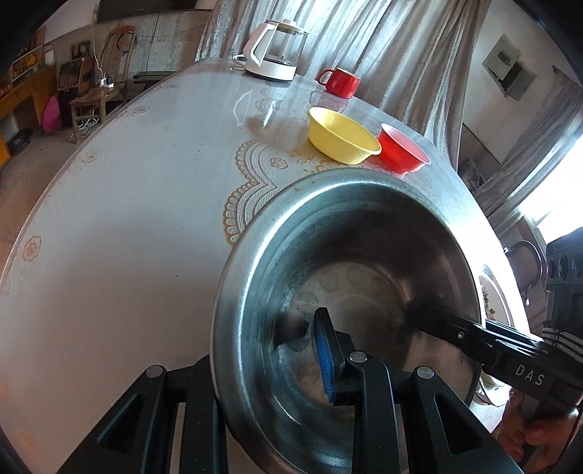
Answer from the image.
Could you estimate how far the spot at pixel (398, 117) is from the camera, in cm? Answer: about 140 cm
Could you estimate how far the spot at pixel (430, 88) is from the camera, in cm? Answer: about 112 cm
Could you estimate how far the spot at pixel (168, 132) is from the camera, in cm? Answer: about 21 cm
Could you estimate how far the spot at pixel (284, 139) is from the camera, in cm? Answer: about 27 cm
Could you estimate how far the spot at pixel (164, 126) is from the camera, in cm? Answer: about 21 cm
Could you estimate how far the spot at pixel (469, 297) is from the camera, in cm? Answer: about 13 cm
